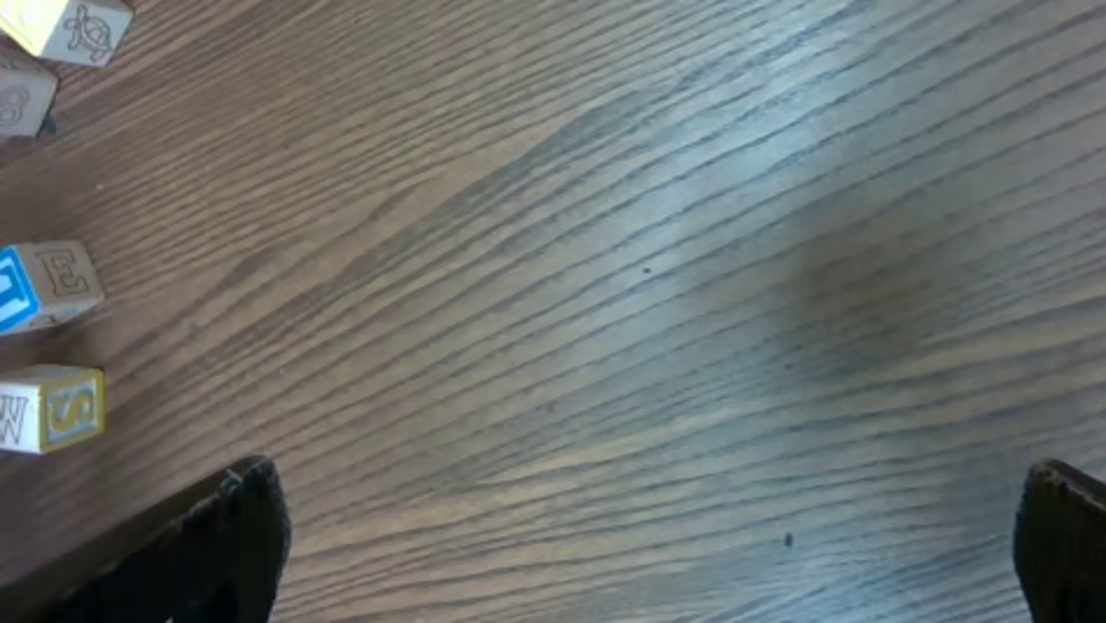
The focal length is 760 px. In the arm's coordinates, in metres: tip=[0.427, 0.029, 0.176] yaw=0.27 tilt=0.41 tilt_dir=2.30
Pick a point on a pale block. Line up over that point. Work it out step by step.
Pale block: pixel (59, 15)
Going straight down, the gripper lands at: (745, 290)
Error right in the picture ≈ -0.271 m
Error up in the picture ≈ 0.104 m
Picture right, in the arm's axes = (cos(yaw), sin(yaw)) = (cos(0.27), sin(0.27)) = (0.964, 0.267)
Picture up, in the arm's axes = (-sin(yaw), cos(yaw)) = (-0.267, 0.964)
Move = error right * picture right + error up * picture up = -0.271 * (0.964, 0.267) + 0.104 * (-0.267, 0.964) = (-0.289, 0.028) m
Goal = tip + move = (0.427, 0.029) + (-0.289, 0.028) = (0.138, 0.057) m
Length of the move = sqrt((-0.289)^2 + 0.028^2) = 0.290 m
Already lined up (within 0.02 m)? 0.290 >= 0.02, so no
